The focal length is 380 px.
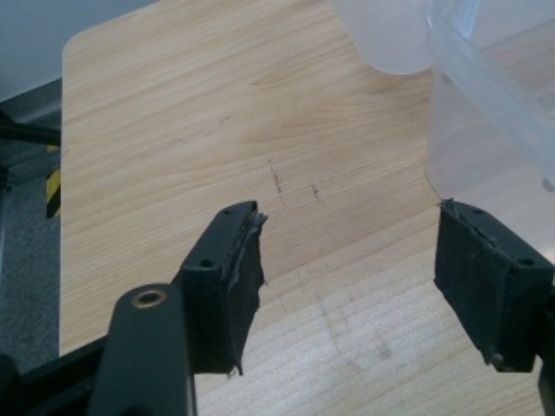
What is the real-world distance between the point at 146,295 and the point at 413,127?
0.213 metres

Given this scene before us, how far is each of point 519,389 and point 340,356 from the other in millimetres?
79

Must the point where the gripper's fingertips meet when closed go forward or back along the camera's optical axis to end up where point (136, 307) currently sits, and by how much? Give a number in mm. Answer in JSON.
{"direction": "back", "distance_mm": 42}

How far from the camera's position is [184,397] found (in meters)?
0.050

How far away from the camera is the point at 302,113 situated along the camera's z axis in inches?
10.59

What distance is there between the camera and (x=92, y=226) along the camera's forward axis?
26.3 cm

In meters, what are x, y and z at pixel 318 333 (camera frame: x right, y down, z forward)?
(0.021, 0.063, 0.189)

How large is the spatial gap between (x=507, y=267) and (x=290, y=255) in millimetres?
151

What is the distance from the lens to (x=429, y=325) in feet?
0.580

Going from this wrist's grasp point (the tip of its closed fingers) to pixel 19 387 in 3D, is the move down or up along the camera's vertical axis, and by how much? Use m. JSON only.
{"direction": "down", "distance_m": 0.021}

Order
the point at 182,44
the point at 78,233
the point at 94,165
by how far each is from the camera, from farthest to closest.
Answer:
the point at 182,44 → the point at 94,165 → the point at 78,233

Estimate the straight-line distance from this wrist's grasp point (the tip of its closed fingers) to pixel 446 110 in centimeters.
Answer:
9.4

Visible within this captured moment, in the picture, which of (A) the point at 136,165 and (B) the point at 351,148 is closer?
(B) the point at 351,148

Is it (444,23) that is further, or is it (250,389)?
(250,389)

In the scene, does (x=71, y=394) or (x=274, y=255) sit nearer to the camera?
(x=71, y=394)

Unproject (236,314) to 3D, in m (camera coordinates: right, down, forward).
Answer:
(-0.009, 0.023, 0.082)

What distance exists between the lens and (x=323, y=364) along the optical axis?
7.10 inches

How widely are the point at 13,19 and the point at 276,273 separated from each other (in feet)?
4.498

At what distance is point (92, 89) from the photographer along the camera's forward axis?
1.132ft

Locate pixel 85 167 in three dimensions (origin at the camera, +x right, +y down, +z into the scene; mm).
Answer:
(-143, -31, 294)

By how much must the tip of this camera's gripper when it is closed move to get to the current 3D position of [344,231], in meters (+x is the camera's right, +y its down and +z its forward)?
(0.018, 0.007, 0.103)

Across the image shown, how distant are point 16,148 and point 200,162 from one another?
1333 millimetres

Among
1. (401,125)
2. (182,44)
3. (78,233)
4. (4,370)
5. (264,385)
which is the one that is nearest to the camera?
(4,370)

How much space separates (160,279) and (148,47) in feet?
0.780

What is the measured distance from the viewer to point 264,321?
199mm

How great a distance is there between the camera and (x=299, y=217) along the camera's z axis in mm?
226

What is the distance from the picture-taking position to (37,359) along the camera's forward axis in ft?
3.003
